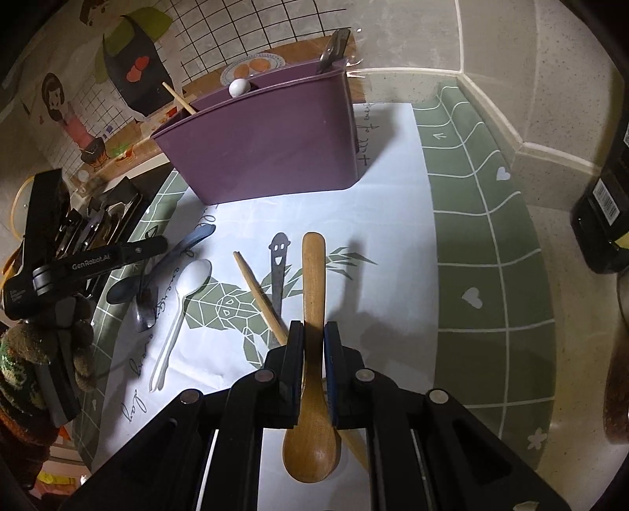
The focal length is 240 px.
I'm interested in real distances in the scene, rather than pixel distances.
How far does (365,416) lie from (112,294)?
0.277 metres

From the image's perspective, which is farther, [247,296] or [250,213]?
[250,213]

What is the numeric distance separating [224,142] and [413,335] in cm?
20.5

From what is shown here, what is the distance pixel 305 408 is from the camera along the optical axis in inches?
4.24

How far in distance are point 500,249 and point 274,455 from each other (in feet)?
0.680

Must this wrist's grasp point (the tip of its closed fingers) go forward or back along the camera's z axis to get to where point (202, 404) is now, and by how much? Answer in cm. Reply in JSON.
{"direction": "back", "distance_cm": 6.9}

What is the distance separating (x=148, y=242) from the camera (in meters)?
0.188

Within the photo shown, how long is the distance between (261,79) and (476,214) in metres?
0.233

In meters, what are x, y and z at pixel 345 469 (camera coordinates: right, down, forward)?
(0.018, 0.117, 0.102)

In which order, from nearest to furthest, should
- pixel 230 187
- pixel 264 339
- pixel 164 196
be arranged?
pixel 264 339, pixel 230 187, pixel 164 196

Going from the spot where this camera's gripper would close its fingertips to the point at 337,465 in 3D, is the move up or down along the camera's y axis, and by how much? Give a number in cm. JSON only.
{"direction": "down", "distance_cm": 7.8}

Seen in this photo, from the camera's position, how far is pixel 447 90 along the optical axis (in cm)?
20.9

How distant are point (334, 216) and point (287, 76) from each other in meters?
0.148

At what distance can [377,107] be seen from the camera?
0.277 metres

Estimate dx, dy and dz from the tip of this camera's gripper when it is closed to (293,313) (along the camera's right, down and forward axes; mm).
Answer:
(-15, -5, 35)

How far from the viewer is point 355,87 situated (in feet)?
0.897

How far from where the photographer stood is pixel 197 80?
0.953 feet

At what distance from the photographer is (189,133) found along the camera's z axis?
0.548 feet

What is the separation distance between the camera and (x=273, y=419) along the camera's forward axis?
6.4 centimetres

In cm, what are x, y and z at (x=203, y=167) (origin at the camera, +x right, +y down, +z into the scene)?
(-10.7, -9.7, 20.3)

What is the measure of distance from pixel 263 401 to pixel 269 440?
0.084m

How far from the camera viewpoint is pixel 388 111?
269 millimetres

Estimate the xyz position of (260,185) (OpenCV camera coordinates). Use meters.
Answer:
(-0.051, -0.078, 0.219)

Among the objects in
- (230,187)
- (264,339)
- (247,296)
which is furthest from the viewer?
(230,187)

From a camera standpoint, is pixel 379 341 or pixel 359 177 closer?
pixel 379 341

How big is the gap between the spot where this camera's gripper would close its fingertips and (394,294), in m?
0.059
